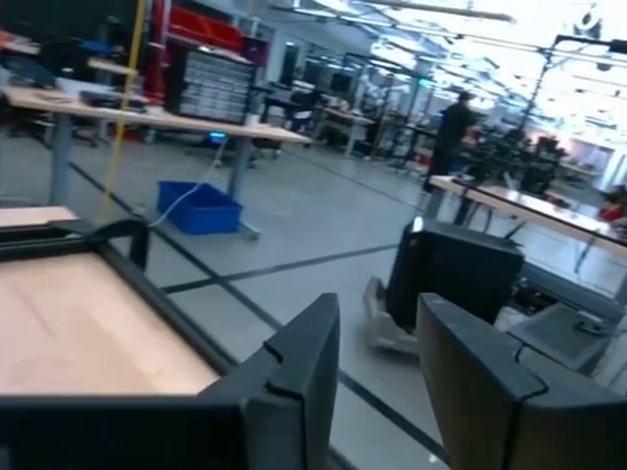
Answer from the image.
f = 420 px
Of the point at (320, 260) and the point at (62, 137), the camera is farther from the point at (320, 260).
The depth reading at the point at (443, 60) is 4.9 meters.
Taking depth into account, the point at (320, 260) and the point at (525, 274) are 1.3 meters apart.
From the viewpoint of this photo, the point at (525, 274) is 2.2 meters away.
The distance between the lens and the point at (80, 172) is 3.3 meters.
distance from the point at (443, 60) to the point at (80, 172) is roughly 4.0 meters
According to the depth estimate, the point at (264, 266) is 2.7 meters from the camera.
